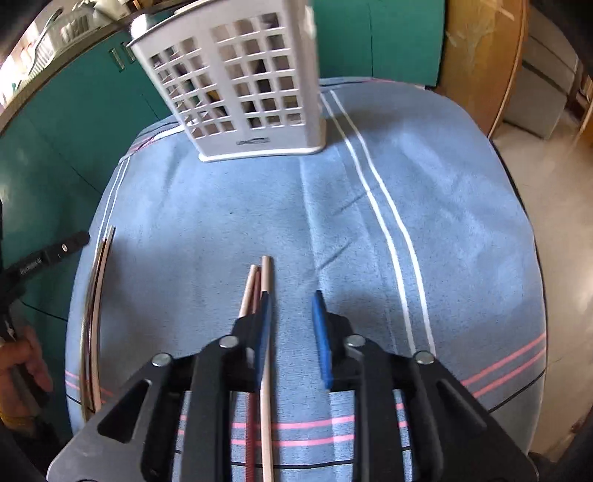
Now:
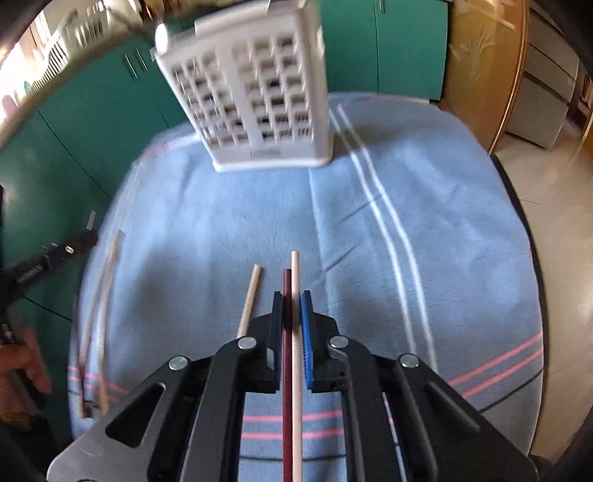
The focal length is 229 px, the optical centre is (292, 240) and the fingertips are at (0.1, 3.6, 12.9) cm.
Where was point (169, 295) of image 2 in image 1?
[157, 293]
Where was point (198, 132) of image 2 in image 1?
[180, 121]
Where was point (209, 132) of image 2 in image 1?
[192, 120]
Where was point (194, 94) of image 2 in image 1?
[173, 81]
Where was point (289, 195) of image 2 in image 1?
[278, 186]
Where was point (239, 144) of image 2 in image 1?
[223, 132]
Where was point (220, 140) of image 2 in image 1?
[203, 128]
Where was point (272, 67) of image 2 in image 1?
[256, 49]
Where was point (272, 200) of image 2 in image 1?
[260, 191]
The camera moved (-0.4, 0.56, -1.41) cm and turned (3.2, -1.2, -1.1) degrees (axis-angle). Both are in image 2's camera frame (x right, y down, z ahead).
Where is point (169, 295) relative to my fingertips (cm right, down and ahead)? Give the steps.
In image 1: (157, 293)
Lens distortion: too large to triangulate
Depth by eye: about 17.3 cm
Right of the camera: about -10.6 cm
Down from the camera: about 4.7 cm
Offset = (right, down, depth) - fingertips = (-10.6, 4.7, 17.3) - (0.1, 3.6, 12.9) = (-10.7, 1.1, 4.4) cm
Would closing now pinch that exact spot? no
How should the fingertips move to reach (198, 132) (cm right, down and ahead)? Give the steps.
In image 1: (180, 121)
Lens distortion: too large to triangulate
Depth by eye: about 19.7 cm
Right of the camera: about -9.5 cm
Down from the camera: about -10.9 cm
Offset = (right, down, depth) - fingertips = (-9.5, -10.9, 19.7) - (0.1, 3.6, 12.9) = (-9.6, -14.5, 6.8) cm
Would closing now pinch that exact spot? no
